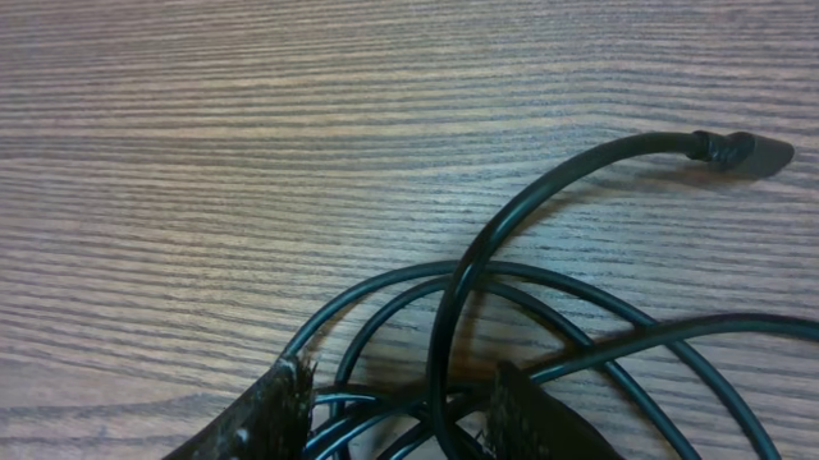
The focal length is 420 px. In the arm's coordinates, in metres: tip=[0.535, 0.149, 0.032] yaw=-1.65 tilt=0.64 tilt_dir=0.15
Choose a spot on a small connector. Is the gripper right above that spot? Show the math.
Small connector: pixel (746, 153)
Spot straight below the gripper: (420, 365)
Gap right in the picture ≈ 0.095 m
Gap up in the picture ≈ 0.061 m
Picture right, in the arm's axes = (cos(yaw), sin(yaw)) = (cos(-1.65), sin(-1.65)) = (-0.079, -0.997)
Picture up, in the arm's axes = (-sin(yaw), cos(yaw)) = (0.997, -0.079)
Move = gap right × picture right + gap up × picture up = 0.095 × (-0.079, -0.997) + 0.061 × (0.997, -0.079) = (0.053, -0.100) m
Target = tip + move = (0.535, 0.149) + (0.053, -0.100) = (0.588, 0.049) m
Distance to move = √(0.053² + (-0.100)²) = 0.113 m
Lined up (within 0.02 m)? 0.113 ≥ 0.02, so no
